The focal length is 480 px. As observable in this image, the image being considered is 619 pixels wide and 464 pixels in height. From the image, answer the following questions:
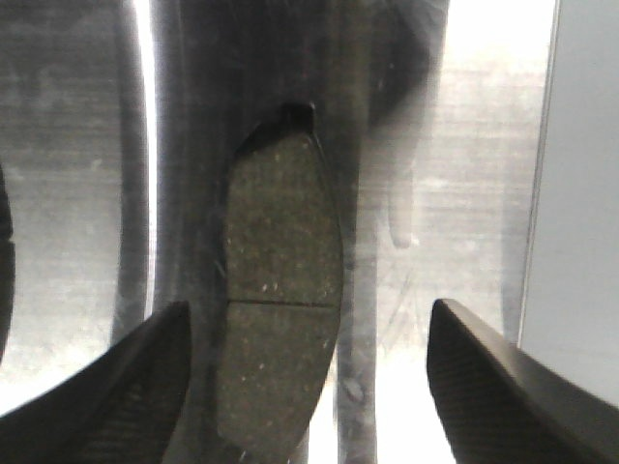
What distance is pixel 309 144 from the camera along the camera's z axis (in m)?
0.136

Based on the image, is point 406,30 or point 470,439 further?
point 406,30

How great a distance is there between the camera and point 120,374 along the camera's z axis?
0.081 metres

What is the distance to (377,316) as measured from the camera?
152 millimetres

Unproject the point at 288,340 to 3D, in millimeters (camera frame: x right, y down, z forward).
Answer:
(-6, 37, 146)

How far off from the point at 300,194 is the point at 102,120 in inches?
2.52

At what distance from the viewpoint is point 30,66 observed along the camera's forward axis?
142mm

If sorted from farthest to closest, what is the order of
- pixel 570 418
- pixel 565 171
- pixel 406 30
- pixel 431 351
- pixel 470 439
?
pixel 565 171 → pixel 406 30 → pixel 431 351 → pixel 470 439 → pixel 570 418

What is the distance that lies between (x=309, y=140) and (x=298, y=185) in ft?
0.043

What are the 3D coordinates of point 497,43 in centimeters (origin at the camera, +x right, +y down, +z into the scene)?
(5.3, -5.0, 13.7)

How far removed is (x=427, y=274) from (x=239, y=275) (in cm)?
5.8

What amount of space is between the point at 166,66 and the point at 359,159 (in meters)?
0.063

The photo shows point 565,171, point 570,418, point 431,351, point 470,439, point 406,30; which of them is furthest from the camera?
point 565,171

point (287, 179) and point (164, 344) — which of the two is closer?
point (164, 344)

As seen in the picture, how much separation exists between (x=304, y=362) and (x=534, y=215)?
83 mm

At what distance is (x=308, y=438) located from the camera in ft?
0.531

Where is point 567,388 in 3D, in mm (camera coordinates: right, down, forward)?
(41, 27, 78)

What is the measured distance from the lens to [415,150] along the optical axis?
143 millimetres

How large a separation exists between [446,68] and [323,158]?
44mm

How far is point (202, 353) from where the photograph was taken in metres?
0.158

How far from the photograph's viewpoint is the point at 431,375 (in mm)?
118

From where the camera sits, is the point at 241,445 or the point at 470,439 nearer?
the point at 470,439

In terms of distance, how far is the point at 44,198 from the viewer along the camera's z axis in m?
0.150
